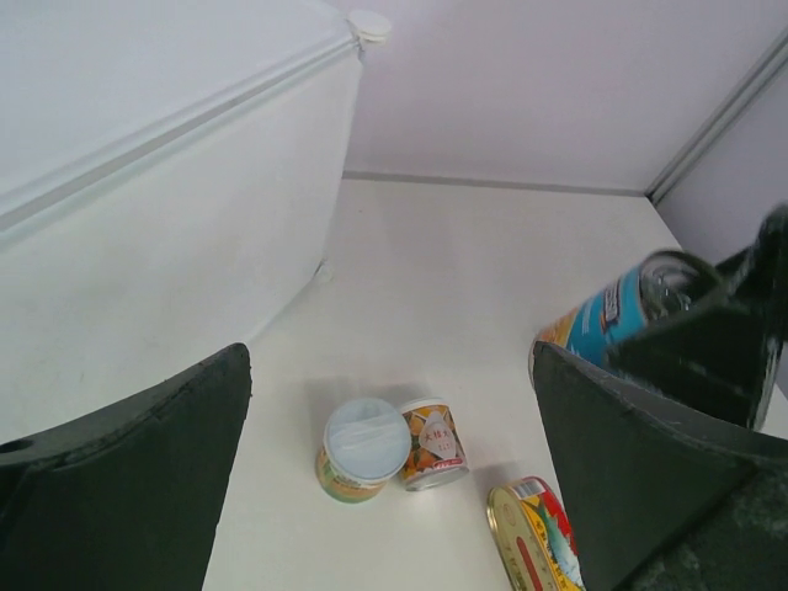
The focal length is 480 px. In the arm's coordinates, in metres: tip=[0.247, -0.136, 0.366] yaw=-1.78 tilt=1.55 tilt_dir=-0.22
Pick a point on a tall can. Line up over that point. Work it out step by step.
Tall can: pixel (660, 288)
Going straight down, the gripper lands at: (290, 560)
Error right in the image: about 0.163 m
Error up in the image: about 0.087 m
Image right, in the arm's axes = (cos(yaw), sin(yaw)) = (cos(-1.78), sin(-1.78)) = (-0.208, -0.978)
Image up, in the arm's axes = (-sin(yaw), cos(yaw)) = (0.978, -0.208)
Move = error right * image right + error up * image up = 0.163 * (-0.208, -0.978) + 0.087 * (0.978, -0.208) = (0.051, -0.178) m
New position = tip + move = (0.247, -0.136) + (0.051, -0.178) = (0.298, -0.314) m
Length of the move = sqrt(0.051^2 + (-0.178)^2) = 0.185 m
Lined up to begin with (within 0.02 m)? 0.185 >= 0.02, so no
